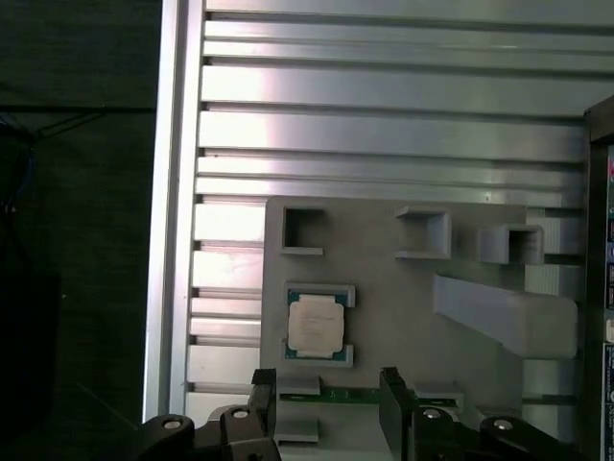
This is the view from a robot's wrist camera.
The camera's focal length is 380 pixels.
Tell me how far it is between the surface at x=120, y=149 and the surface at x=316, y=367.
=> Roughly 1112 millimeters in a straight line.
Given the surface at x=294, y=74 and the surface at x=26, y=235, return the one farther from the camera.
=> My answer is the surface at x=26, y=235.
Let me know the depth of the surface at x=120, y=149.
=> About 1180 millimeters from the camera.
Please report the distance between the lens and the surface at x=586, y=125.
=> Its depth is about 314 millimeters.
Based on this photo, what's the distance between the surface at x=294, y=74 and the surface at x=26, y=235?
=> It comes to 1220 millimeters.
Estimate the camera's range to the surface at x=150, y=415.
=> It's about 317 millimeters away.
